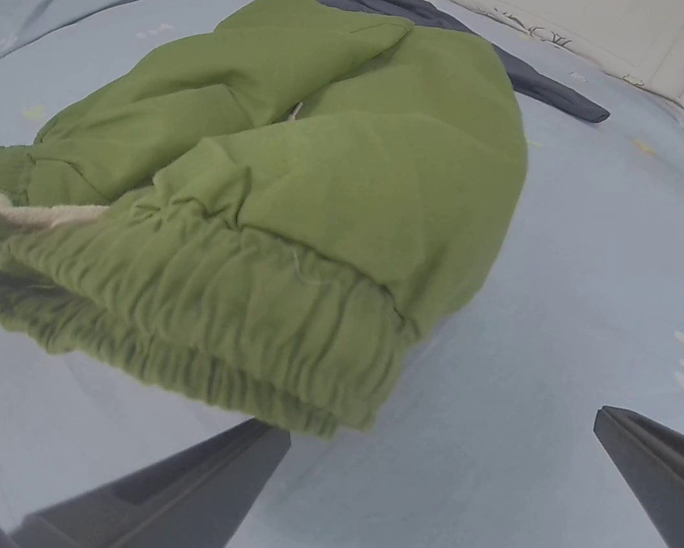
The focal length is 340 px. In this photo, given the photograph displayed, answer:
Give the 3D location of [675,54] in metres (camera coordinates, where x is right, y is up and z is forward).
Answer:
(0.640, 0.455, 0.366)

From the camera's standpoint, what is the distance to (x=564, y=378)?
128mm

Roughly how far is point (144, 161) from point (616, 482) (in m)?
0.24

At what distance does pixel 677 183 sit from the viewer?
246 millimetres

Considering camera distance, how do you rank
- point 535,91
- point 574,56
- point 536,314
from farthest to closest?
point 574,56
point 535,91
point 536,314

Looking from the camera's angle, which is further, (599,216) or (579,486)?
(599,216)

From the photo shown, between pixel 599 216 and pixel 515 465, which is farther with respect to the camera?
pixel 599 216

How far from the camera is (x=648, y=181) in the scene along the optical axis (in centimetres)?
23.9

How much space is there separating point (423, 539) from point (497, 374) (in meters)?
0.07

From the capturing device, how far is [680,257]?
0.18 meters

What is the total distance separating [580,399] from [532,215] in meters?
0.12

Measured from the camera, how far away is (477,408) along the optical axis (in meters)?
0.12

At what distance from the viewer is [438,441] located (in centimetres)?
11.5

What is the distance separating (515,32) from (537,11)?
3.92 inches

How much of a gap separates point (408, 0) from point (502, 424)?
677 mm

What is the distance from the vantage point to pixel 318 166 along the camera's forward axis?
0.09 m

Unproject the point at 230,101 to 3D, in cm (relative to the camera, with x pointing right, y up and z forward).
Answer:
(-6.5, 9.3, 17.5)

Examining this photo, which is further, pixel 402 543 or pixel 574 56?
pixel 574 56

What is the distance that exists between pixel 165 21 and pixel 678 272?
2.147ft

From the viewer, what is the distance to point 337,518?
0.10 m

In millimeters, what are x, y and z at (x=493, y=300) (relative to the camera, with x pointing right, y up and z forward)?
(74, -14, 153)

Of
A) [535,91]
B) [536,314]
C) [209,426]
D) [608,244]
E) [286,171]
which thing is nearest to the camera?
[286,171]

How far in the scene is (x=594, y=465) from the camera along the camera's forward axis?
0.10m
